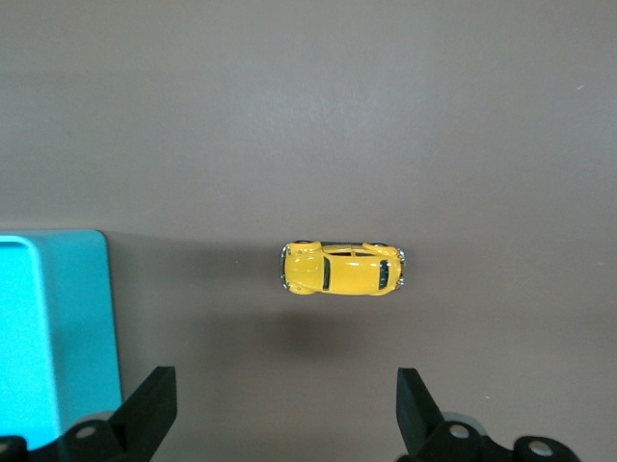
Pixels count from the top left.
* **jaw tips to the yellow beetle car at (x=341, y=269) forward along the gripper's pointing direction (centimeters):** 15.4
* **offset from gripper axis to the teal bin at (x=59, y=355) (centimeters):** left by 17.0 / down by 3.3
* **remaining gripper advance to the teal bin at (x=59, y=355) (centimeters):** 9.7
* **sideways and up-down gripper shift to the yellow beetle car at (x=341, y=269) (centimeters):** right by 3.5 / up by 2.0
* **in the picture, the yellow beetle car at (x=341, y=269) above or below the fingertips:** above
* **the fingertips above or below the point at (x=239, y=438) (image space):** above
